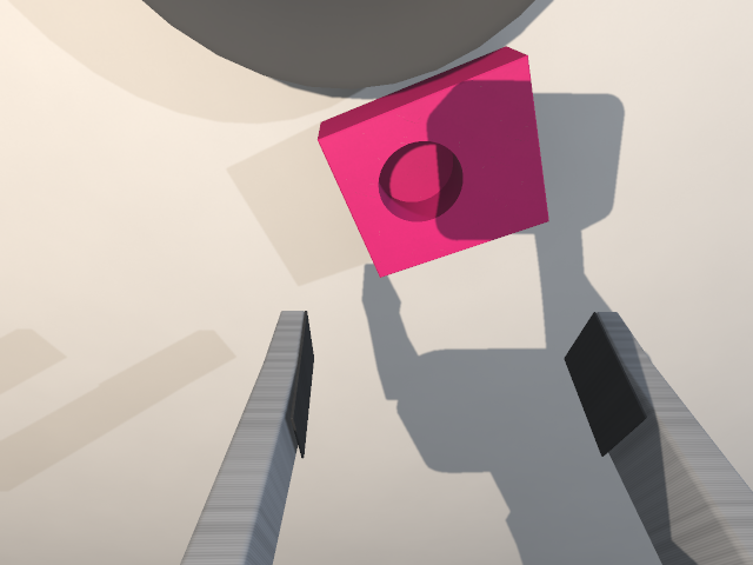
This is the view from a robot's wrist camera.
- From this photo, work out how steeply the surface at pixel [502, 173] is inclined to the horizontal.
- ~0°
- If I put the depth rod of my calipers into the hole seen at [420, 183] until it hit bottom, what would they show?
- ~1.7 centimeters
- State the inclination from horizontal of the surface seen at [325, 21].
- ~27°
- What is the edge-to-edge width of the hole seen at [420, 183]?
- ~3.1 centimeters
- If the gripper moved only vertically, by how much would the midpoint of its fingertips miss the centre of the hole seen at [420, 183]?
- ~2.3 centimeters
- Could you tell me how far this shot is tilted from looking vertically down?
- ~37°
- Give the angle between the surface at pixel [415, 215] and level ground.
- ~89°
